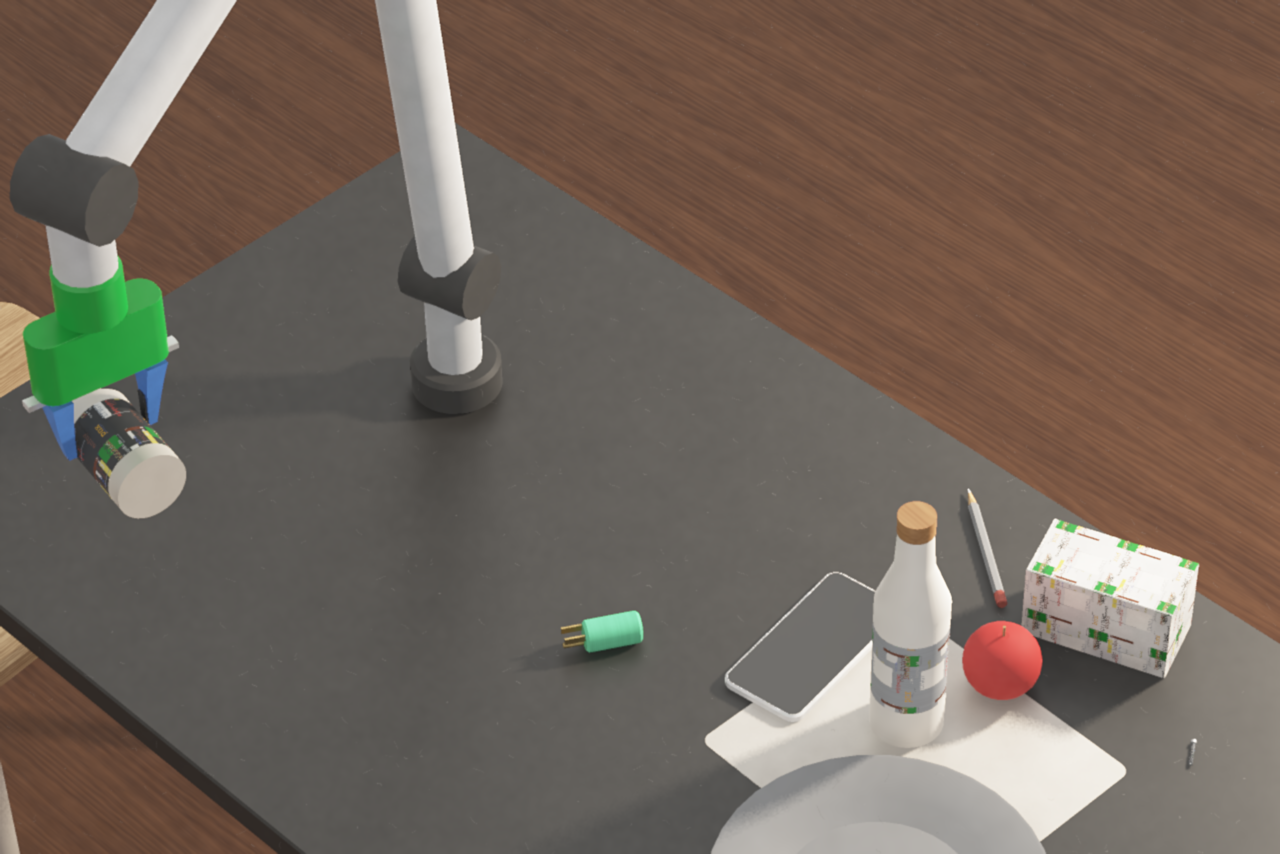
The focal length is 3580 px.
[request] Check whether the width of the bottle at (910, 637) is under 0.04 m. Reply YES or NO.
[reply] NO
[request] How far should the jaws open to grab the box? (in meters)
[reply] 0.10
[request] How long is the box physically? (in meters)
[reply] 0.14
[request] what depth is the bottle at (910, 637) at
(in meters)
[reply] 2.76
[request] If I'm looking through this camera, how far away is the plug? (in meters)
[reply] 2.91
